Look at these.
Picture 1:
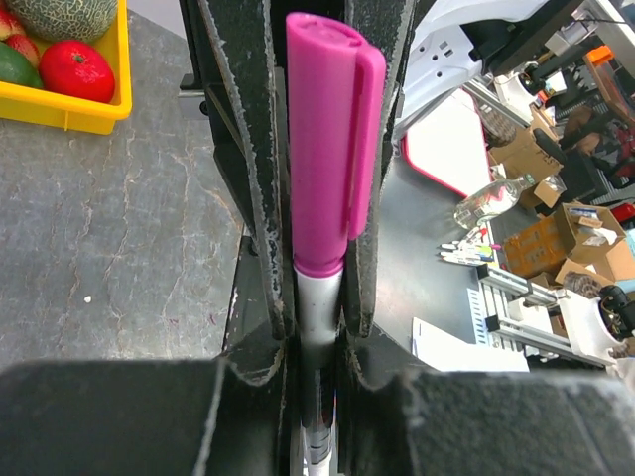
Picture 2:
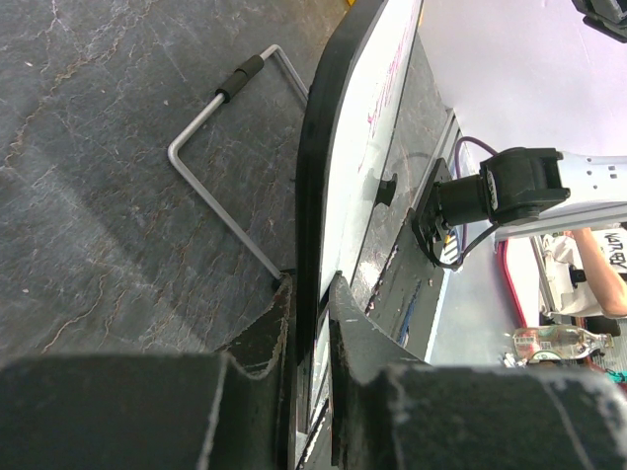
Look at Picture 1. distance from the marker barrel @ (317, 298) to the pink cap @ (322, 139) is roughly 4 centimeters
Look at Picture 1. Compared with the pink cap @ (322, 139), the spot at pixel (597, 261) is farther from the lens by 244 centimeters.
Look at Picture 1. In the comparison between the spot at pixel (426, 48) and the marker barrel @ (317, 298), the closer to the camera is the marker barrel @ (317, 298).
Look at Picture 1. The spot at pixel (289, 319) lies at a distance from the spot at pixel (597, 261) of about 301 centimeters.
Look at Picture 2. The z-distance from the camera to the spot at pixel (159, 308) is 19 centimeters.
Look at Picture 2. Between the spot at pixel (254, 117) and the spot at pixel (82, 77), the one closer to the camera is the spot at pixel (82, 77).
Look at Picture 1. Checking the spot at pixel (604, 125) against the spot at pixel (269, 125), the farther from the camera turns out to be the spot at pixel (604, 125).
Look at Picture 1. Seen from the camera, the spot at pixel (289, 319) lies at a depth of 9 centimeters.
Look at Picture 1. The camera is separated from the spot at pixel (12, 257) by 38 centimeters.
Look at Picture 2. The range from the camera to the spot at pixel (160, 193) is 20 centimeters.
